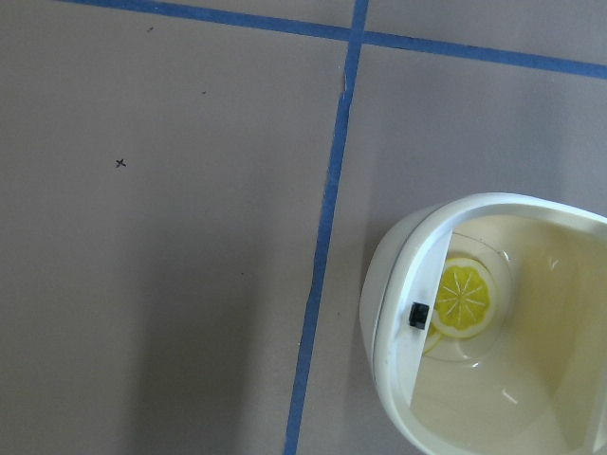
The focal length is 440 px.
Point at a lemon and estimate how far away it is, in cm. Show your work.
Position in the image: (465, 305)
Opposite edges: (457, 338), (476, 261)
Size in the image = √((476 − 457)² + (338 − 261)²) = 79 px
True size ≈ 6.1 cm
Depth = focal length × true size ÷ size in the image = 440 × 6.1 ÷ 79 = 34.0 cm
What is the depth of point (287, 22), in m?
0.340
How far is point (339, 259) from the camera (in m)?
0.343
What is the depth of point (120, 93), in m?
0.343
